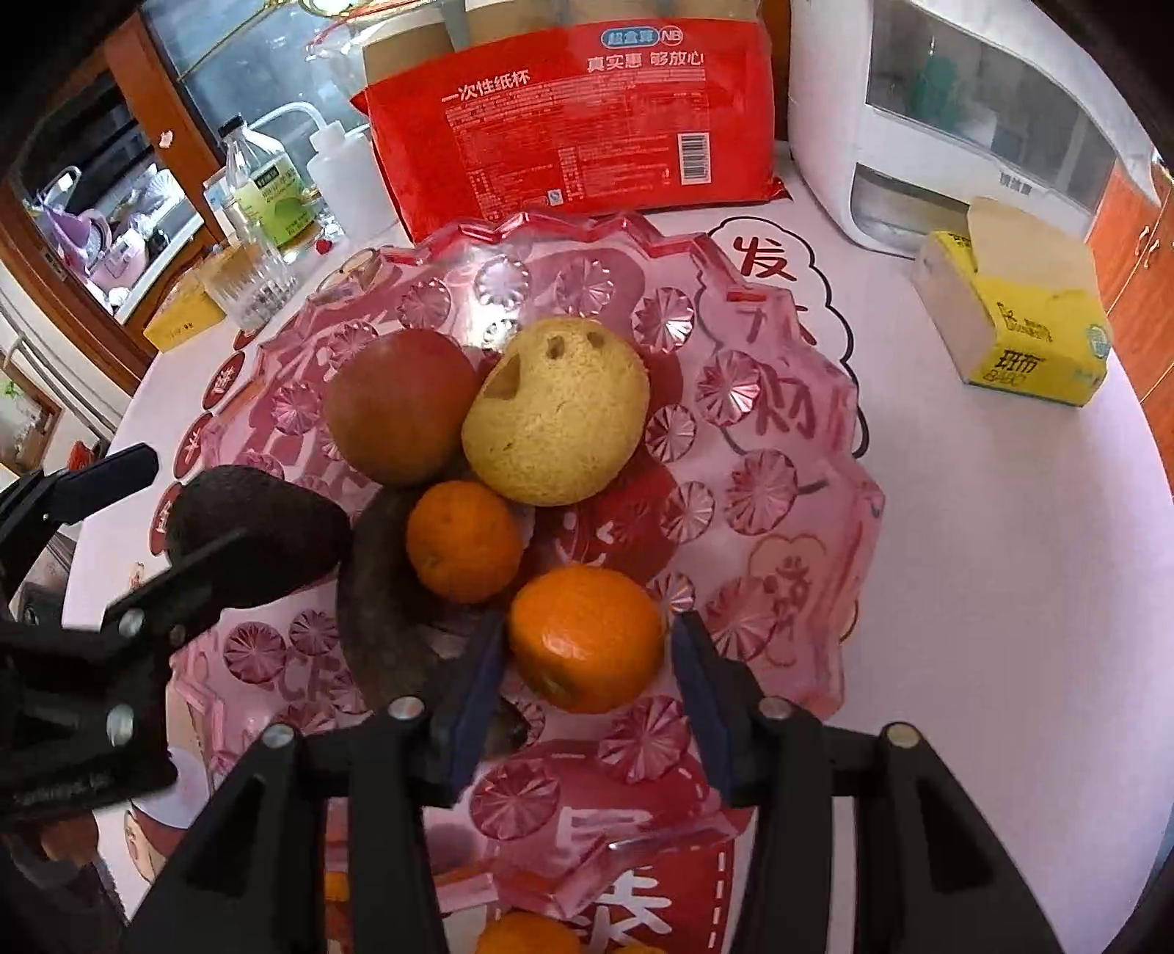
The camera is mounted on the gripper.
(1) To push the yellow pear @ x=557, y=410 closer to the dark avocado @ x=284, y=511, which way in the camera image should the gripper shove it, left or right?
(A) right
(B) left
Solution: B
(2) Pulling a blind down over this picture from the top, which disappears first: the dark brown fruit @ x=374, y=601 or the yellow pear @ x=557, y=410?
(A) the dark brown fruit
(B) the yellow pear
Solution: B
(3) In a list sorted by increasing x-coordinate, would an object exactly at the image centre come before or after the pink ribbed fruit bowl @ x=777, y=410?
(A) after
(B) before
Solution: B
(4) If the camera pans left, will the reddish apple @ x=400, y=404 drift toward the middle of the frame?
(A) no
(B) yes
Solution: B
